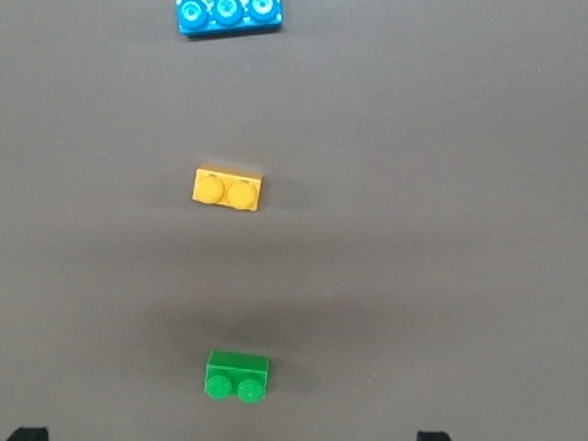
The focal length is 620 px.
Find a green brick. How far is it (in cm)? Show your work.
Location: (237, 376)
Endpoints: (206, 373), (267, 381)
Apparent span = √((267 − 206)² + (381 − 373)²) = 62 px
Actual span ≈ 6.3 cm
Depth = focal length × actual span / apparent span = 620 × 6.3 / 62 = 63.0 cm
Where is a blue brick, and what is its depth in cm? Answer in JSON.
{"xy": [229, 11], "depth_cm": 55.3}
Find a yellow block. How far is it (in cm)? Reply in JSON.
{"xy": [227, 189], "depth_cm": 59.5}
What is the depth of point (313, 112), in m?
0.61
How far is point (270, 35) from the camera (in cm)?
59.8
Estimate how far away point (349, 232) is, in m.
0.64
